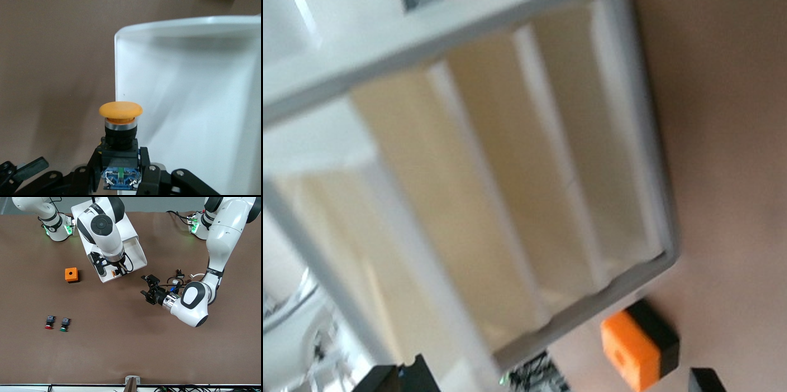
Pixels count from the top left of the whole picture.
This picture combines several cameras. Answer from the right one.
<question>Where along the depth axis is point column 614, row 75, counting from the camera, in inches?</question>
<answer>15.8 inches.</answer>
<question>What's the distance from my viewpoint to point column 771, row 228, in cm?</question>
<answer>33.9 centimetres.</answer>
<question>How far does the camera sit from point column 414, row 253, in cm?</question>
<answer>27.8 centimetres.</answer>
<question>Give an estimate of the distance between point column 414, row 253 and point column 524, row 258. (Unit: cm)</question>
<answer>15.1 centimetres.</answer>
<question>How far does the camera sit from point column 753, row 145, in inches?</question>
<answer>12.6 inches.</answer>
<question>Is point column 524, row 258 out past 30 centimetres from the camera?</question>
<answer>Yes.</answer>
